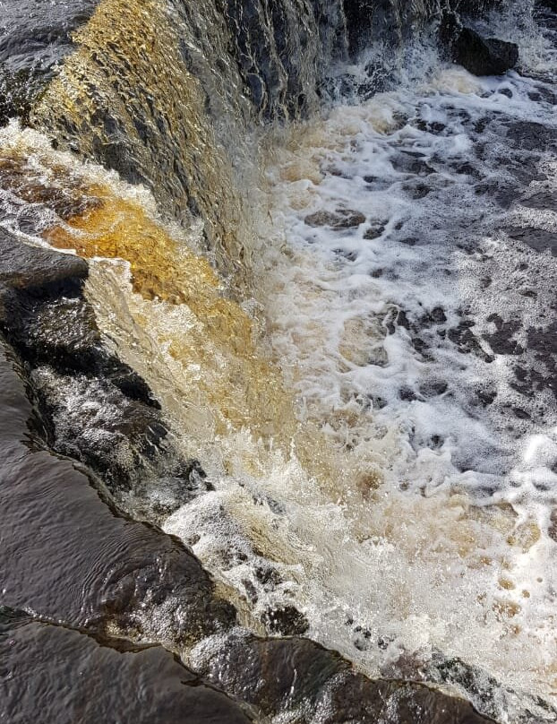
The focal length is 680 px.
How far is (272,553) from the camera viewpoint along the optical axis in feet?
9.62

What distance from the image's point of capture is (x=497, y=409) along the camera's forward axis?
4.53 metres

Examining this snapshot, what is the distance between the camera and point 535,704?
9.47ft

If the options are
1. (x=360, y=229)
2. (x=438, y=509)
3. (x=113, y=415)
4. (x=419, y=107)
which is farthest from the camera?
(x=419, y=107)

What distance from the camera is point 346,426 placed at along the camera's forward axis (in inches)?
170

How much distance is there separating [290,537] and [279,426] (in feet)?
3.01

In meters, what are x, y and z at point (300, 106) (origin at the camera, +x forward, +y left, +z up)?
(7.04, -0.23, 2.65)

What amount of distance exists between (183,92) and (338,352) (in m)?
2.35

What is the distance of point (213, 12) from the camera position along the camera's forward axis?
5.86 m

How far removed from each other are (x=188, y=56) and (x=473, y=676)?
4.75 metres

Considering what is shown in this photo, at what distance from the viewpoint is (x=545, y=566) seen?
3.61 m

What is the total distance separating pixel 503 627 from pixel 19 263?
2.98 meters

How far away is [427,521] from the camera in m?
3.77

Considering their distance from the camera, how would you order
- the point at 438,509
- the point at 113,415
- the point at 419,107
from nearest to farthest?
1. the point at 113,415
2. the point at 438,509
3. the point at 419,107

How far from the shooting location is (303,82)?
6.97 metres

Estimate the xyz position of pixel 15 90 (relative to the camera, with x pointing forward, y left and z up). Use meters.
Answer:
(4.53, 1.75, 1.81)

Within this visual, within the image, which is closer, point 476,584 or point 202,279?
point 476,584

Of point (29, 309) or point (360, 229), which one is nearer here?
point (29, 309)

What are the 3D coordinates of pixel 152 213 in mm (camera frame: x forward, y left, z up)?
(4074, 754, 888)

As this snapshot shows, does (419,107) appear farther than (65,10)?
Yes

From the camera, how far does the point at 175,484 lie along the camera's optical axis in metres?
3.05

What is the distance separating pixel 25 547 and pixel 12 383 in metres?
0.76

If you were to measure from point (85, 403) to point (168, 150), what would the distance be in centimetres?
259
